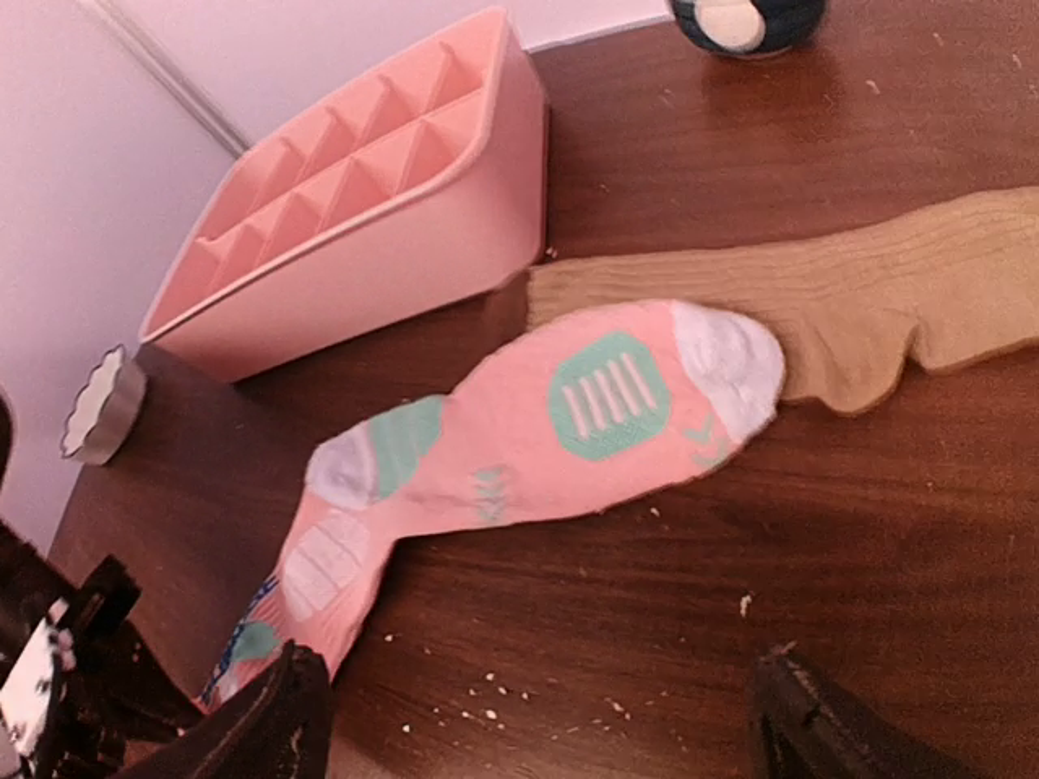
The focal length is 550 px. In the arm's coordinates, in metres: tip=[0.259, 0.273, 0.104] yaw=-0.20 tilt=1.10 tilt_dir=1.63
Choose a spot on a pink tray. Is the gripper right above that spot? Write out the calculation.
Pink tray: at (392, 203)
Where the gripper would land: (664, 695)
Offset right in the image ≈ -0.071 m
Offset up in the image ≈ 0.199 m
Image right, in the arm's axes = (cos(yaw), sin(yaw)) = (cos(-0.20), sin(-0.20)) = (0.980, -0.199)
Image up, in the arm's axes = (-sin(yaw), cos(yaw)) = (0.199, 0.980)
Move = offset right × image right + offset up × image up = -0.071 × (0.980, -0.199) + 0.199 × (0.199, 0.980) = (-0.030, 0.209) m
Target = tip + move = (0.259, 0.273) + (-0.030, 0.209) = (0.229, 0.482) m
Distance to move = √((-0.030)² + 0.209²) = 0.211 m
Lined up (within 0.02 m)? 0.211 ≥ 0.02, so no
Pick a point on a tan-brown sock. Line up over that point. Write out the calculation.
Tan-brown sock: at (932, 284)
Where the gripper would land: (664, 695)
Offset right in the image ≈ 0.136 m
Offset up in the image ≈ 0.123 m
Image right, in the arm's axes = (cos(yaw), sin(yaw)) = (cos(-0.20), sin(-0.20)) = (0.980, -0.199)
Image up, in the arm's axes = (-sin(yaw), cos(yaw)) = (0.199, 0.980)
Move = offset right × image right + offset up × image up = 0.136 × (0.980, -0.199) + 0.123 × (0.199, 0.980) = (0.158, 0.093) m
Target = tip + move = (0.259, 0.273) + (0.158, 0.093) = (0.417, 0.366) m
Distance to move = √(0.158² + 0.093²) = 0.183 m
Lined up already (within 0.02 m)? 0.183 ≥ 0.02, so no
